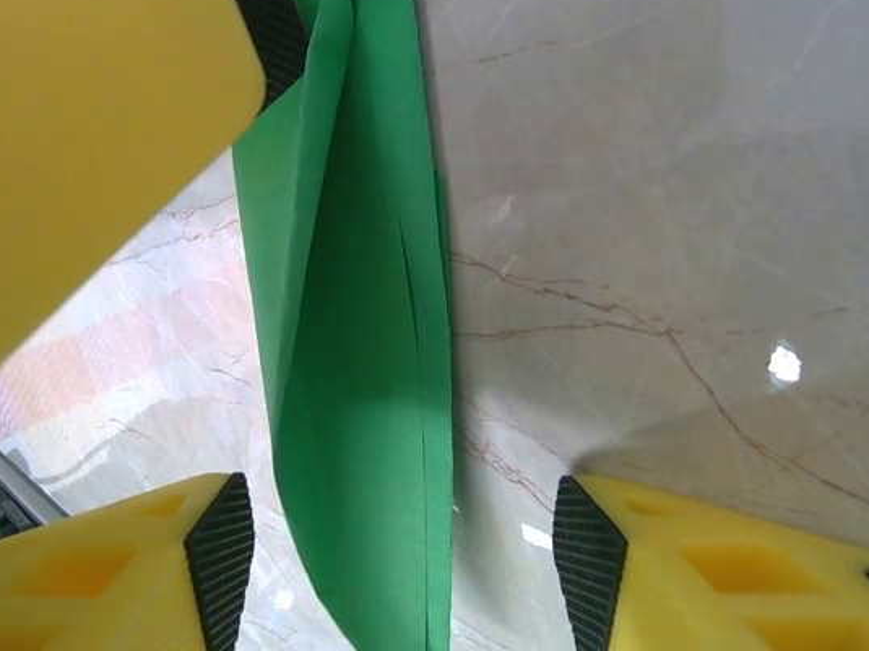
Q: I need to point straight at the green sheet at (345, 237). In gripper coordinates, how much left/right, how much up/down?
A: The gripper should go 9 mm to the left and 32 mm up.
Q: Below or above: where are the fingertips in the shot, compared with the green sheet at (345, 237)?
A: The fingertips appear below the green sheet at (345, 237) in the shot.
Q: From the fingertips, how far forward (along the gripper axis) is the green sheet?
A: Around 25 mm to go.
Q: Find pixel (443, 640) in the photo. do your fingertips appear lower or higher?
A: The fingertips are higher in the photo.
